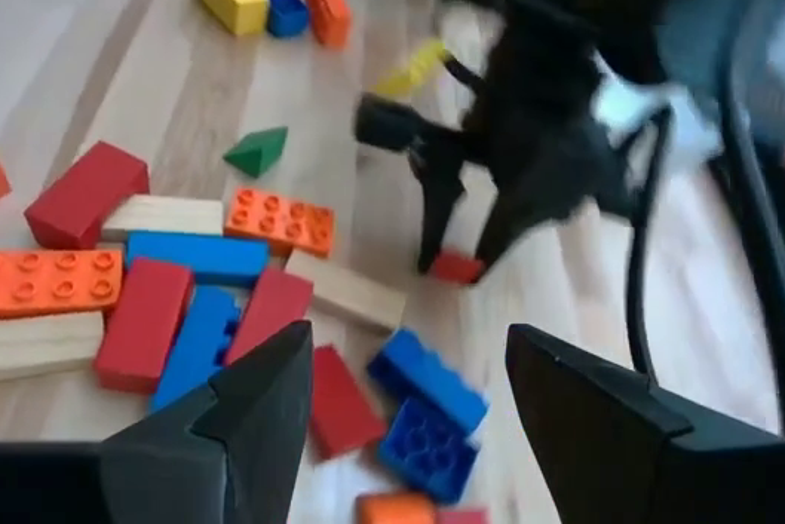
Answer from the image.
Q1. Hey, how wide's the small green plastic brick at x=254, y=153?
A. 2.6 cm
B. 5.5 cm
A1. A. 2.6 cm

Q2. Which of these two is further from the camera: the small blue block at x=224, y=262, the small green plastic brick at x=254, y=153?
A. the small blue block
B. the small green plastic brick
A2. B. the small green plastic brick

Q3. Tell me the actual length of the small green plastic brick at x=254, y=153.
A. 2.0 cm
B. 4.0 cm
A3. B. 4.0 cm

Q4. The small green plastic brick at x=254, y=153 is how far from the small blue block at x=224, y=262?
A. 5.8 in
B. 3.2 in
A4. B. 3.2 in

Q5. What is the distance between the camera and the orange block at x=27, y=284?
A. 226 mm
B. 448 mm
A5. A. 226 mm

